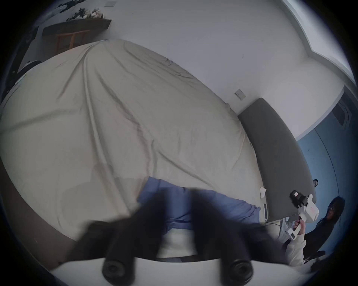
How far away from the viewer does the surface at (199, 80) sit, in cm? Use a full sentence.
From the viewpoint of this photo, the surface at (199, 80) is 116.2 cm away.
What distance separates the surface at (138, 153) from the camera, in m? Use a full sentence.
Relative to the camera, the surface at (138, 153) sits at a depth of 0.278 m.
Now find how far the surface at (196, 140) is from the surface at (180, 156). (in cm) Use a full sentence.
The distance separating the surface at (180, 156) and the surface at (196, 140) is roughly 14.2 cm.
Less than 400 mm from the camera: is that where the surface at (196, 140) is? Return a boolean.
false
